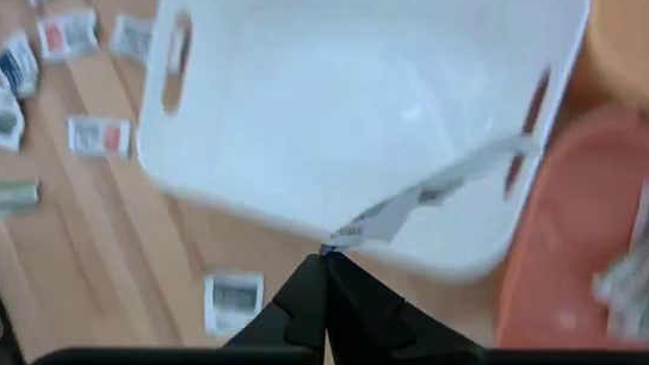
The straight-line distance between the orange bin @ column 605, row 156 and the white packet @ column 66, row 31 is 40 cm.
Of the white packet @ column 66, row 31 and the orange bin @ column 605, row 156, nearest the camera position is the orange bin.
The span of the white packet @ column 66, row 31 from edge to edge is 4 cm.
